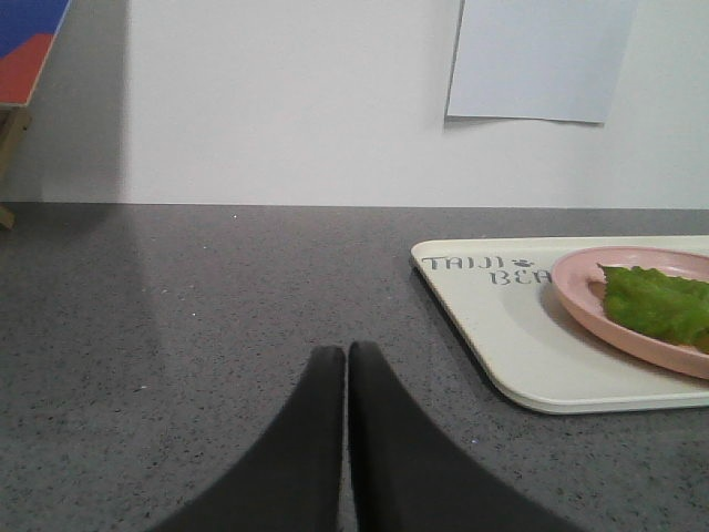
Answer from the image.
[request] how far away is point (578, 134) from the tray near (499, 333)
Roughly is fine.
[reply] Just about 42 centimeters.
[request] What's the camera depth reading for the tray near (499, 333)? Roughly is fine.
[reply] Depth: 40 centimeters.
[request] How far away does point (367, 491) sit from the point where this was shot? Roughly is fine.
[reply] I'd estimate 8 centimeters.
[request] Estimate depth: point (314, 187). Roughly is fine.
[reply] 72 centimeters.
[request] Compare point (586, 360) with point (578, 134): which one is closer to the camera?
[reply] The nearer one is point (586, 360).
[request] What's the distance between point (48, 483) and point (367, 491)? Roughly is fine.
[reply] Roughly 23 centimeters.
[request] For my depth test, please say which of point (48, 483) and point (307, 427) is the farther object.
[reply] Point (48, 483) sits farther back.
